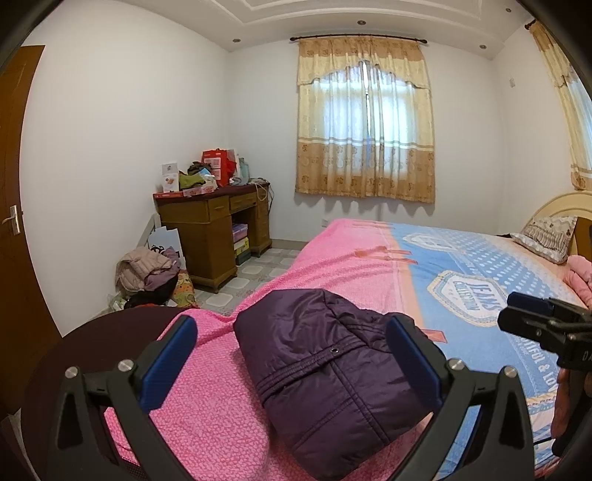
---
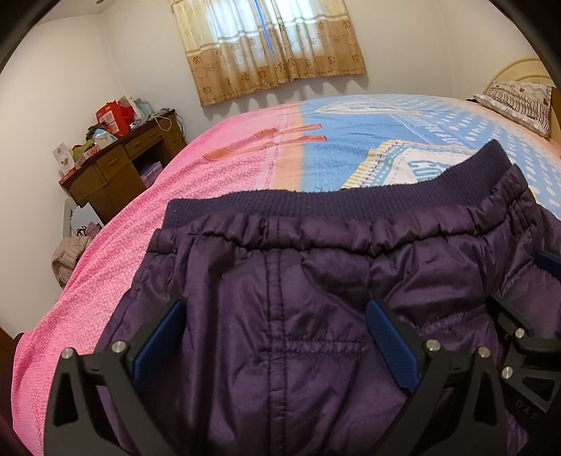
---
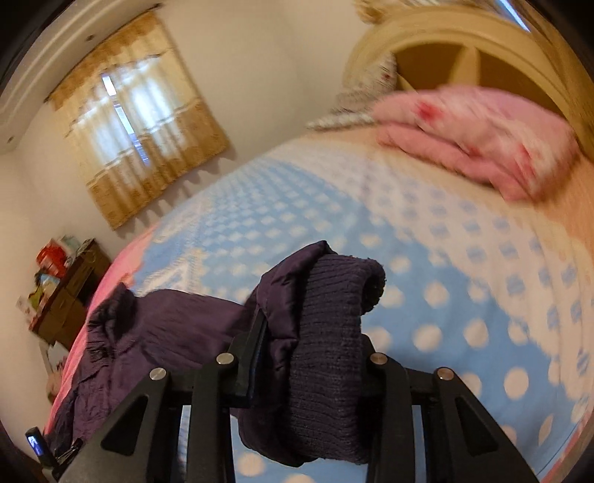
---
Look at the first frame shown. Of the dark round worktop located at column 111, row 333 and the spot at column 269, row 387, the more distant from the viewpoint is the dark round worktop located at column 111, row 333.
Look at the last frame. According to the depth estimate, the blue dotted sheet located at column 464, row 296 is 7.9 inches from the camera.
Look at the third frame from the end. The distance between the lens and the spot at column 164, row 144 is 59.9 inches.
